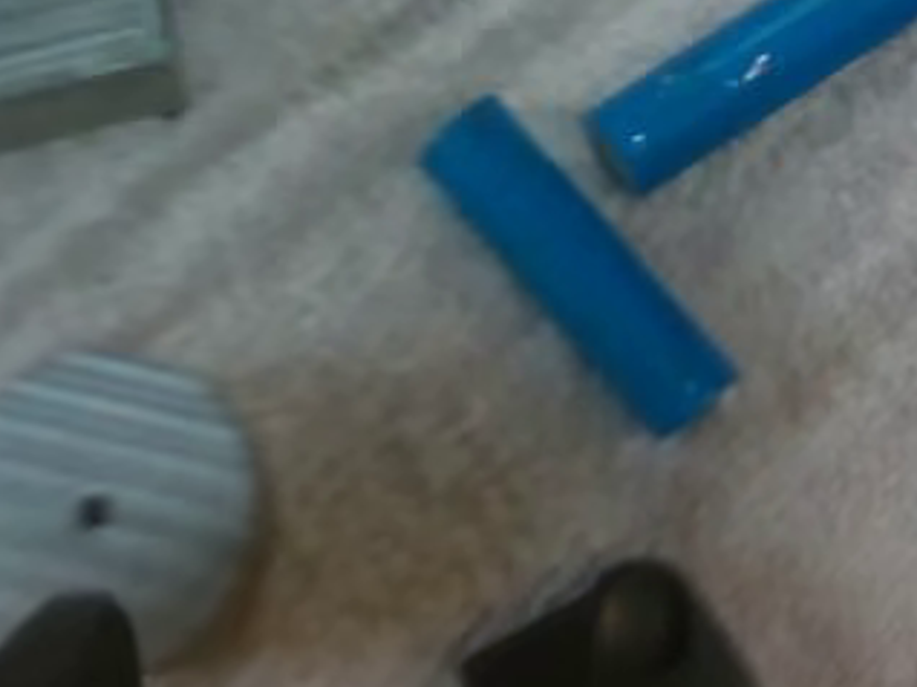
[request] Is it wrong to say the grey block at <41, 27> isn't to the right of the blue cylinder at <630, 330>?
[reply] No
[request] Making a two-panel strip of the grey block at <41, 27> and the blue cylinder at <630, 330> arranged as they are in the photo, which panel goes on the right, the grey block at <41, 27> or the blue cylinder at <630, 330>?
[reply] The blue cylinder
